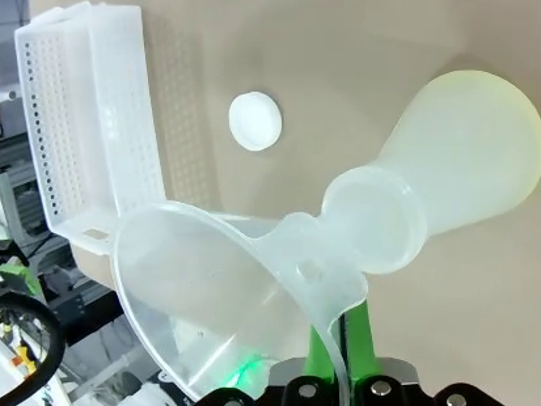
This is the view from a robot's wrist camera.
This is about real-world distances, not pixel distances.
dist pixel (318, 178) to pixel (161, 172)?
8.6 inches.
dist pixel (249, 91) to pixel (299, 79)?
2.2 inches.
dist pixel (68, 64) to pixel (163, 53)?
8.3 inches.
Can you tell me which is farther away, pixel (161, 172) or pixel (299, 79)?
Pixel (161, 172).
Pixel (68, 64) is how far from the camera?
24.0 inches.
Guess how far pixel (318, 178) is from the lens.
16.3 inches.
